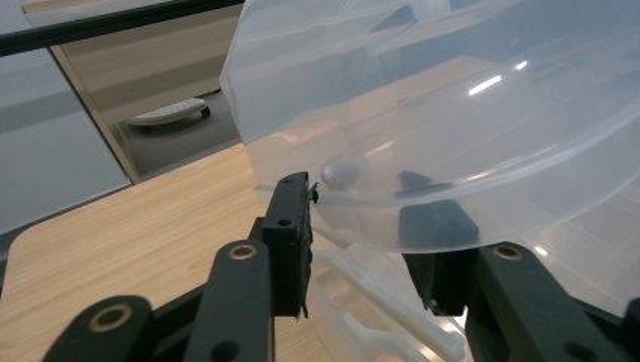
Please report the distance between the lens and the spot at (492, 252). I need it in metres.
Depth: 0.071 m.
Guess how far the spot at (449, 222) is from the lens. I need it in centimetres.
Looks like 7.7 cm.
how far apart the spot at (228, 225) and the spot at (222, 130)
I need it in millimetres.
They're about 1488 mm apart.
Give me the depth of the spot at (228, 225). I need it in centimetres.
Roughly 35.7 cm.
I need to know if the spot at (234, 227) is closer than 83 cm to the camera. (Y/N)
Y
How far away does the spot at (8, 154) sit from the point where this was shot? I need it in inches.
Looks like 42.5 in.
